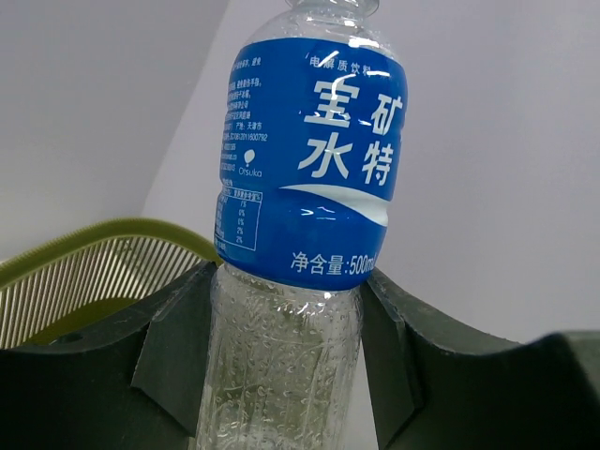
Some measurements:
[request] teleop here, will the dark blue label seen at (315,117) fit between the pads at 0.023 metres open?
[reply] no
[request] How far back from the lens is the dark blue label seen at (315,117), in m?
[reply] about 0.102 metres
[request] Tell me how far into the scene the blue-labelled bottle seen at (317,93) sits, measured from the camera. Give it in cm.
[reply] about 10.1 centimetres
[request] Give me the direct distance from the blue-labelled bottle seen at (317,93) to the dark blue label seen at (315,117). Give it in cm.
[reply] about 0.7 centimetres
